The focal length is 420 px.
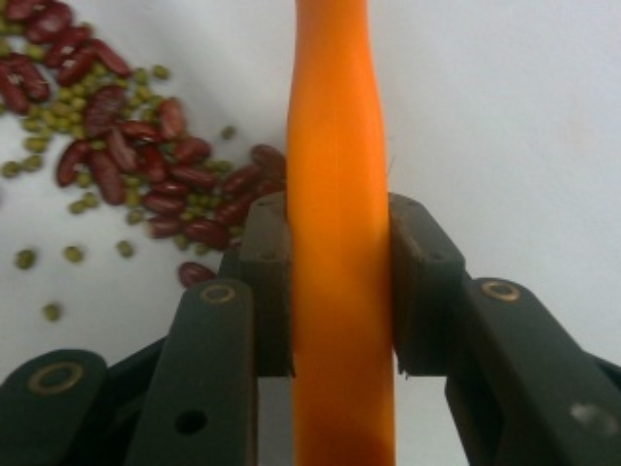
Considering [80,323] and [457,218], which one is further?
[457,218]

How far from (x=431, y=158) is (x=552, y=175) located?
0.216ft

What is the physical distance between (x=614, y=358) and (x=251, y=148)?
199 mm

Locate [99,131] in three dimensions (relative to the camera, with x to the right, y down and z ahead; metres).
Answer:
(-0.064, -0.031, 0.125)

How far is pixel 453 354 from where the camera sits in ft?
0.243

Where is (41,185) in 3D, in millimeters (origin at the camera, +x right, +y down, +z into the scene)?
(-79, -14, 122)

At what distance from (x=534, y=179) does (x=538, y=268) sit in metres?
0.040

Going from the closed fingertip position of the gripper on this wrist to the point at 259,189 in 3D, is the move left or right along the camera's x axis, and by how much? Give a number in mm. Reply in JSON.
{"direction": "left", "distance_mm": 24}

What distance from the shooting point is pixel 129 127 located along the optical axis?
0.421ft

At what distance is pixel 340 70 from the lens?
74 mm

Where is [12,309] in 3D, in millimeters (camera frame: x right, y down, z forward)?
(-85, 22, 118)

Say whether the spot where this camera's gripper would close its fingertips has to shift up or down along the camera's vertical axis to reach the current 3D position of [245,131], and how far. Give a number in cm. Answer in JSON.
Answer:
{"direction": "up", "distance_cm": 4.1}

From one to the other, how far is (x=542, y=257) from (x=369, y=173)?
15.0cm

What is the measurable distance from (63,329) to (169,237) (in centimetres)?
4.1

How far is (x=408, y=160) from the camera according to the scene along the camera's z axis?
6.56 inches

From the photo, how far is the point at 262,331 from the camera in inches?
2.84

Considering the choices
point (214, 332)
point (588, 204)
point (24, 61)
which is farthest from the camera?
point (588, 204)

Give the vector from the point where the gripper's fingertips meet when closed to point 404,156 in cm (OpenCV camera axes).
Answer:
(3.0, -3.6, 5.3)

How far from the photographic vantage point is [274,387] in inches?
5.63

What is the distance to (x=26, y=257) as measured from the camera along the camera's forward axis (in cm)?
11.9

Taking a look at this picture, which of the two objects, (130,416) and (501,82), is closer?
(130,416)

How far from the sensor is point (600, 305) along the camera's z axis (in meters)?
0.202

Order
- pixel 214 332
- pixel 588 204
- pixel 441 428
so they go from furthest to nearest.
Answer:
1. pixel 588 204
2. pixel 441 428
3. pixel 214 332

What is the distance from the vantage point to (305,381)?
0.253ft

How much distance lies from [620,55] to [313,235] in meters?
0.225

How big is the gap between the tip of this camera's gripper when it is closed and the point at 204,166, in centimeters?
5.6

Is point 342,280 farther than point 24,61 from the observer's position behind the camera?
No
